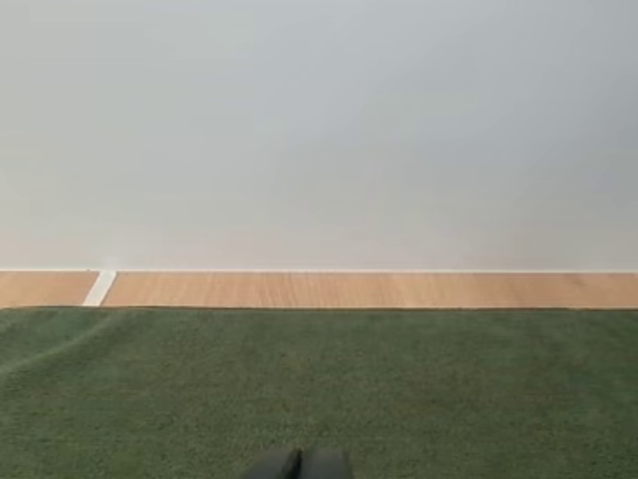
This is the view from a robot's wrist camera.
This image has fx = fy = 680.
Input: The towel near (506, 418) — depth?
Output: The range from the camera to the towel near (506, 418) is 34.0 centimeters.
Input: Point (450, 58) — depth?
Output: The range from the camera to point (450, 58) is 43.3 centimeters.
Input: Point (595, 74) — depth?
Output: The range from the camera to point (595, 74) is 43.4 centimeters.
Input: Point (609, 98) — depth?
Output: The range from the camera to point (609, 98) is 44.0 centimeters.
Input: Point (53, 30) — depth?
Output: The range from the camera to point (53, 30) is 43.1 centimeters.
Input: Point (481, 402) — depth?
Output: The range from the camera to point (481, 402) is 35.2 centimeters.
